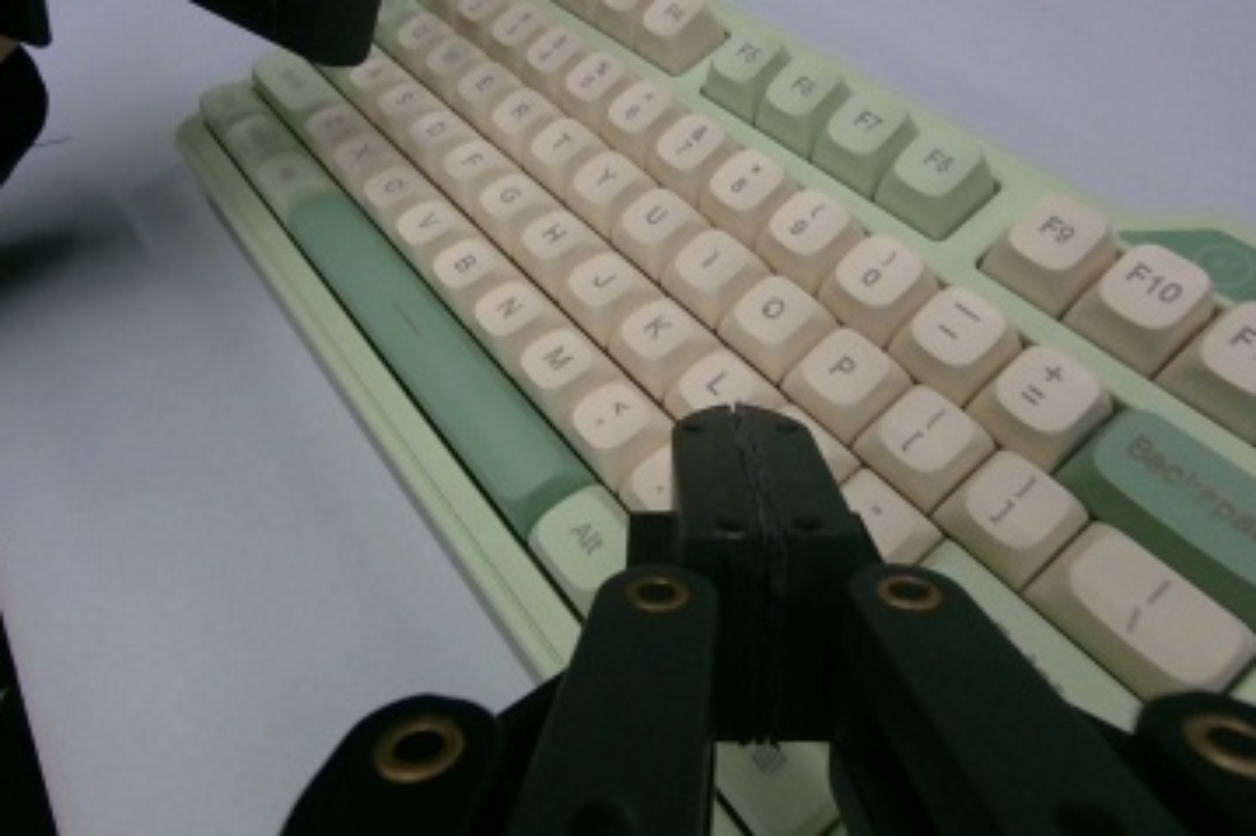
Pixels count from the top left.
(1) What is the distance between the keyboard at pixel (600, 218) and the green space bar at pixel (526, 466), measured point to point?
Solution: 2.6in.
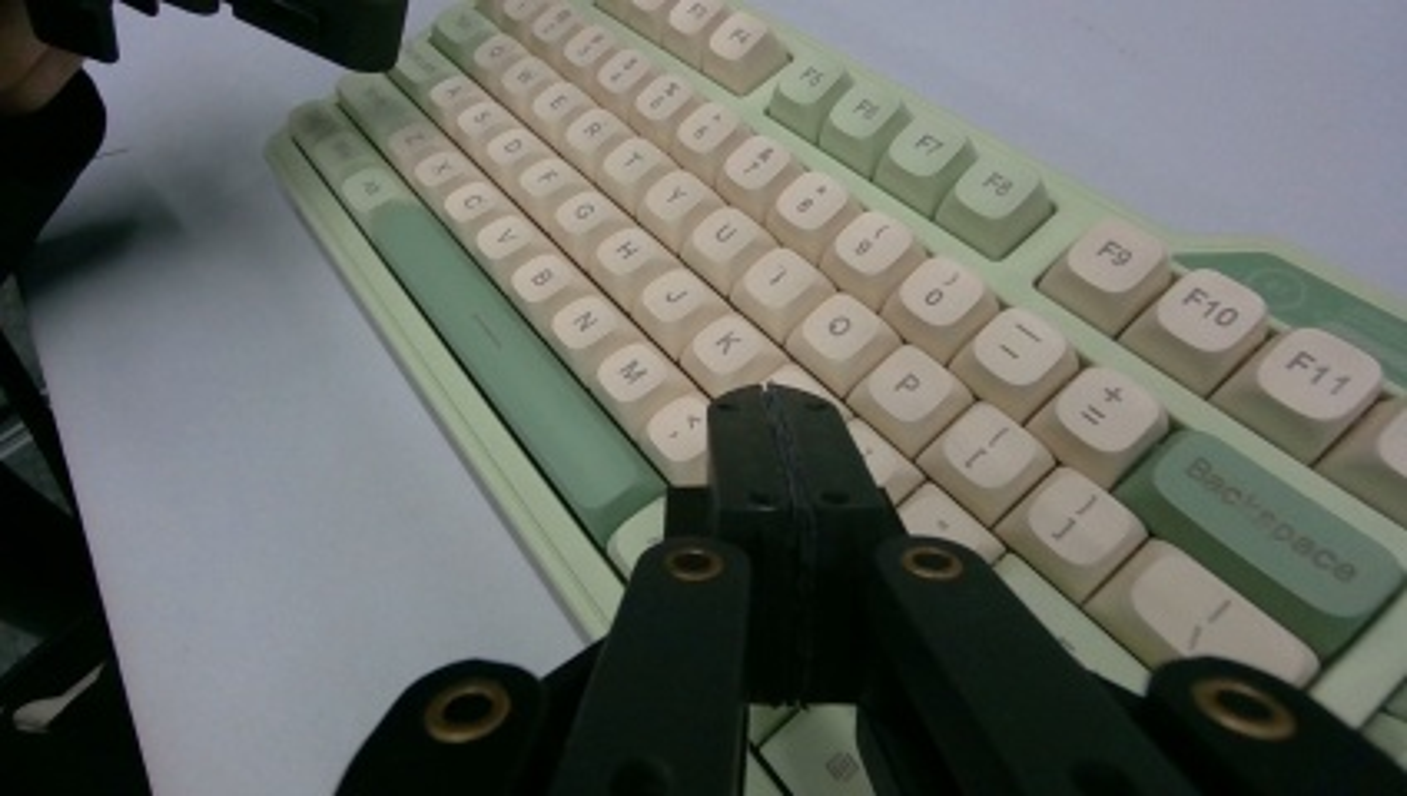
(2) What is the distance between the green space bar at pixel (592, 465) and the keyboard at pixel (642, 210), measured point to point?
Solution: 2.8in.
